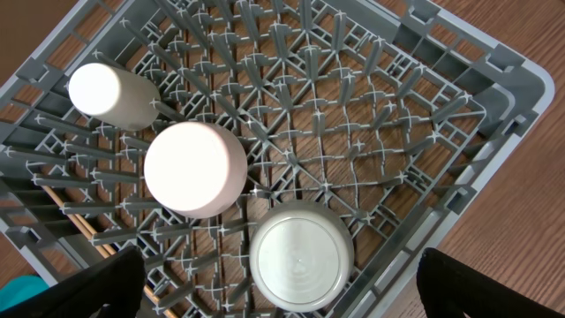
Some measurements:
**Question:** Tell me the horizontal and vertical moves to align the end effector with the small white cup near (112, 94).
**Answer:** 182 millimetres left; 6 millimetres up.

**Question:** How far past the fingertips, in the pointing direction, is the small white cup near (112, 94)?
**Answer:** 234 millimetres.

